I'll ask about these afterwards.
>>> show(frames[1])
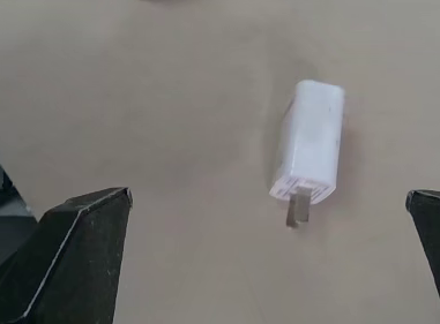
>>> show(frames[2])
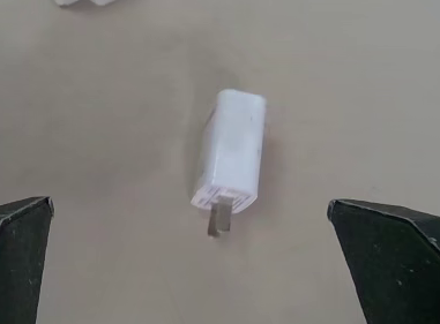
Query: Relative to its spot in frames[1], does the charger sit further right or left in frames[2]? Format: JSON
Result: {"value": "left"}
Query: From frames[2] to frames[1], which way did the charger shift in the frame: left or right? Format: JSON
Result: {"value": "right"}
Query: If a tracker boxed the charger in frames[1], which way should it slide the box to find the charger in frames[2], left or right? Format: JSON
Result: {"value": "left"}
